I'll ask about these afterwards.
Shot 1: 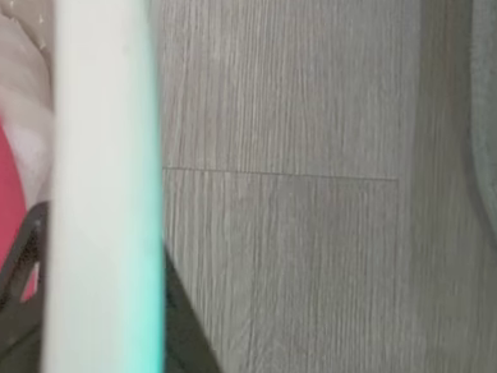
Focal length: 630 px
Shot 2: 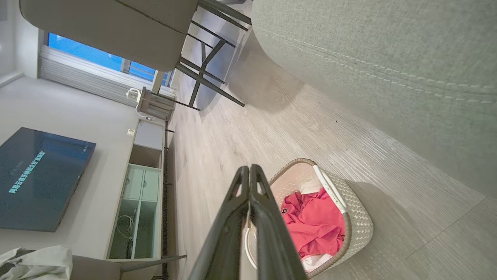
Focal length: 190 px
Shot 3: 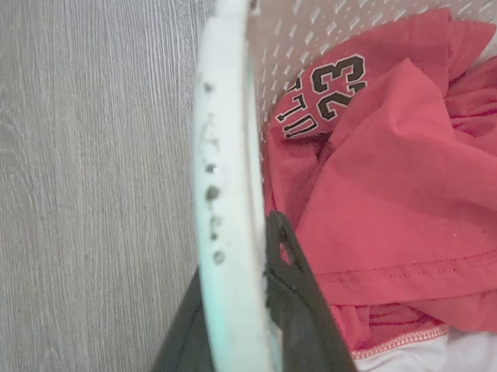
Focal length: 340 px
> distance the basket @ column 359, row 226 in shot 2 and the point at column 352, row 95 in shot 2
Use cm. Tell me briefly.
25.6 cm
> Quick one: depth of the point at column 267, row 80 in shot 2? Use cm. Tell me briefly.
Roughly 95.8 cm from the viewpoint.
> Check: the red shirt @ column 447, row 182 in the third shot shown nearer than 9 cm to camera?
No
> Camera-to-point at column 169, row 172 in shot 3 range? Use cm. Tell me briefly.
Roughly 37.8 cm.
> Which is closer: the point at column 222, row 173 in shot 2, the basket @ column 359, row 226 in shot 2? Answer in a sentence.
The basket @ column 359, row 226 in shot 2 is the nearer one.
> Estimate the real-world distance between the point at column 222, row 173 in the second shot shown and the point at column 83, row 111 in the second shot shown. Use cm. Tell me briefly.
About 285.6 cm, straight-line.
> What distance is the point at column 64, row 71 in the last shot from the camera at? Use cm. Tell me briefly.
38.0 cm, roughly.
